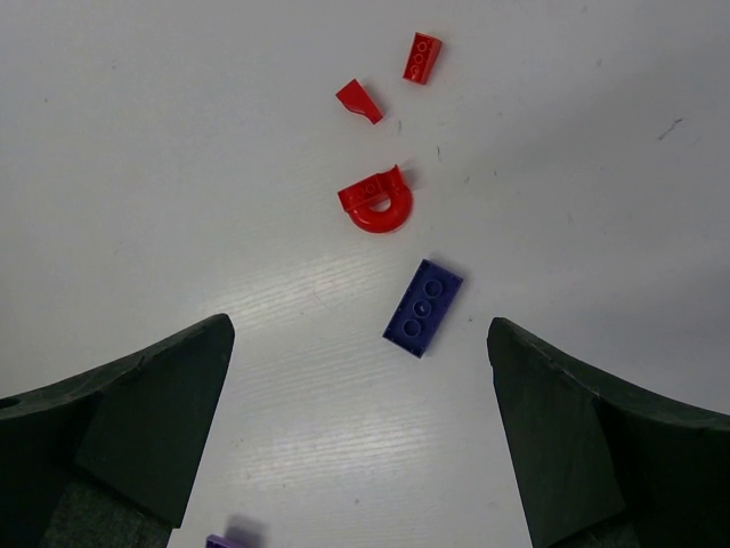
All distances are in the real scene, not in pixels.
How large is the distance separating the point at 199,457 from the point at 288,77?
316 millimetres

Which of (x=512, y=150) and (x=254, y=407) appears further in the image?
(x=254, y=407)

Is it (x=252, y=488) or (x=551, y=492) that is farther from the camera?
(x=252, y=488)

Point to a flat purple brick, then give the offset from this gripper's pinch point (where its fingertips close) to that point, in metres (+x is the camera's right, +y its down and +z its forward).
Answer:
(423, 306), offset (0.041, 0.006, 0.173)

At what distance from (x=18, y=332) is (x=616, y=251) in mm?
524

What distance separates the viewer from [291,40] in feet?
1.180

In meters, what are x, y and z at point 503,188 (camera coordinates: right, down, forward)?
(0.091, -0.058, 0.317)

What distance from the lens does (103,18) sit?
0.407 meters

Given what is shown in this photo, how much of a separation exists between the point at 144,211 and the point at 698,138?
427mm

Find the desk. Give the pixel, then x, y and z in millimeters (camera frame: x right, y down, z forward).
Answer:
(171, 171), at (-175, -86, 386)

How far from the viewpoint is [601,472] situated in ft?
0.240

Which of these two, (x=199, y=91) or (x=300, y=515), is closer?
(x=300, y=515)

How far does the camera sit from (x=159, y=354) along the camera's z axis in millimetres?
107

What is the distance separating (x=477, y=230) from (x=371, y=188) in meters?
0.081

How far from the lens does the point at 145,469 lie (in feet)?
0.316

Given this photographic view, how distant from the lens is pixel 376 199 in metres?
0.326

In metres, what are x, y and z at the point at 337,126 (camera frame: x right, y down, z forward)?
(-0.029, -0.113, 0.349)

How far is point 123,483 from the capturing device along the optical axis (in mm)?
88

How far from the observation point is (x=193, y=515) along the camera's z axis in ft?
1.226
